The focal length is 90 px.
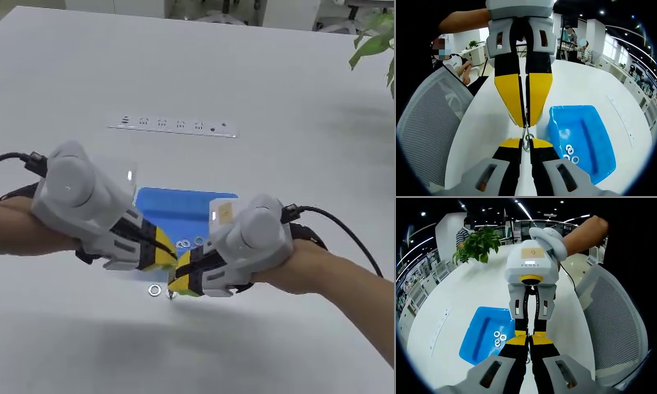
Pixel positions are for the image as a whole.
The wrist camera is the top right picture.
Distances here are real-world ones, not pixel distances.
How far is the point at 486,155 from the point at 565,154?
0.525ft

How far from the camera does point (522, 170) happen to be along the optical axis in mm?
118

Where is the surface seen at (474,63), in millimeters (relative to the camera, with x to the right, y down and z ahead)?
(-2122, -1454, 2759)

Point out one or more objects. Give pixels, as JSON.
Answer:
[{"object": "tweezers", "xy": [526, 135]}]

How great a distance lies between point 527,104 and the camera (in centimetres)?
7.4

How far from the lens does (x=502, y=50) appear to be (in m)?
0.070

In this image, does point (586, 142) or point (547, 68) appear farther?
point (586, 142)

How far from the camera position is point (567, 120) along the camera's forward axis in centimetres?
19.0

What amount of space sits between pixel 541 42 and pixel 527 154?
179 millimetres

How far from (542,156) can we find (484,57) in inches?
146.44

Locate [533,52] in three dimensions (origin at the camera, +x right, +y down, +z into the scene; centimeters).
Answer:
(0.6, -4.4, 7.2)

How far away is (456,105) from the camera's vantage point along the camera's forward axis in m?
0.206

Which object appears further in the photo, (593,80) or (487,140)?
(593,80)

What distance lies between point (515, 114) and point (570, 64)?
2.148 feet

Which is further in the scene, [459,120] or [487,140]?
[459,120]

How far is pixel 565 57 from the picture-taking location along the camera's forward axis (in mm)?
1888

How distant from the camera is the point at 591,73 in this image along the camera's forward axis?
0.475 metres

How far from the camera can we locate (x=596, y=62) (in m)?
1.448
